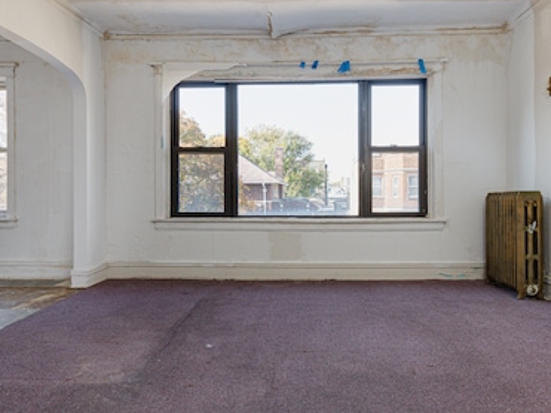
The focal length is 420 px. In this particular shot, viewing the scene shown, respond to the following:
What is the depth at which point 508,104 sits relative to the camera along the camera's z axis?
4102 mm

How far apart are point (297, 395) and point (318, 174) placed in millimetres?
2939

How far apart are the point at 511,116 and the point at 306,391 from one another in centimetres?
352

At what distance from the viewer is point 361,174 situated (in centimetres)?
444

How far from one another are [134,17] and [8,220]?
2489mm

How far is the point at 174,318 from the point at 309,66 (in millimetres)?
2791

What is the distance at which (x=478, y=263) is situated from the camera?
418 cm

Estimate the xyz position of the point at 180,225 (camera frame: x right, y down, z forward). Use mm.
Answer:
(-973, 190, 4493)

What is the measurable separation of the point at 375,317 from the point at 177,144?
279 cm

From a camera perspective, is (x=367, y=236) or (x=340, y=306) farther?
(x=367, y=236)

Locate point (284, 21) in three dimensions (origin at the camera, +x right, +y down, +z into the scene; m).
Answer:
(0.10, -1.77, 4.03)

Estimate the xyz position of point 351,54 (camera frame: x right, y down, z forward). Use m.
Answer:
(0.79, -1.56, 4.29)

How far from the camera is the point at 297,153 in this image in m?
4.53

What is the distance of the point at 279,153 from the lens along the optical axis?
14.9ft

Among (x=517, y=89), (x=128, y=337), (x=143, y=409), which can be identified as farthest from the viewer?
(x=517, y=89)

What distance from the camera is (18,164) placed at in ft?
15.1

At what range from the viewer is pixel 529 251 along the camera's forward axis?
3.36 metres

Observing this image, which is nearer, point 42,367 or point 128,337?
point 42,367

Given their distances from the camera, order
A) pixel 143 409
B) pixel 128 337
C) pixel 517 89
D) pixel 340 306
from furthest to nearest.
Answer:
pixel 517 89 > pixel 340 306 > pixel 128 337 > pixel 143 409

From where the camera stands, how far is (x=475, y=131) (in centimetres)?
417

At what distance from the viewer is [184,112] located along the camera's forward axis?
4629 mm

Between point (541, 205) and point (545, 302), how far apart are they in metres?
0.77
